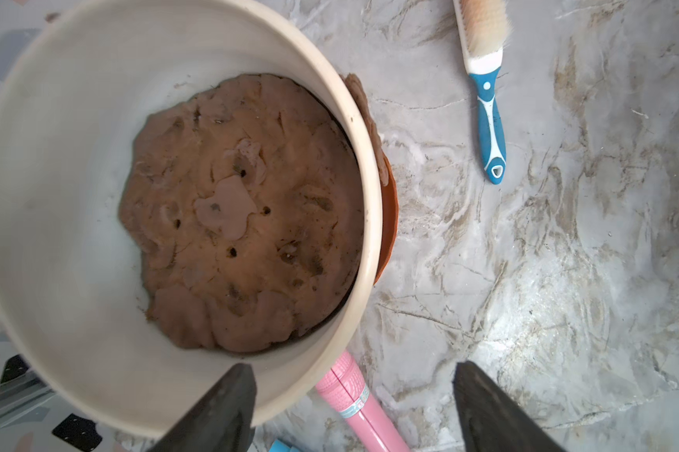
Operator: How far should the fingers shift up or down, in the wrist frame, to be in line with the white brush at pixel (x=479, y=0)?
(A) up: 15.2 cm
(B) down: 15.2 cm
Robot: (A)
Operator: From where this photo was taken, how far away is the white brush at pixel (x=479, y=0)?
(A) 35.9 cm
(B) 23.4 cm
(C) 15.3 cm
Robot: (B)
Operator: Left/right offset of the white brush at pixel (x=479, y=0) with respect to the end effector?
(A) right: 11.0 cm
(B) left: 11.0 cm
Robot: (A)
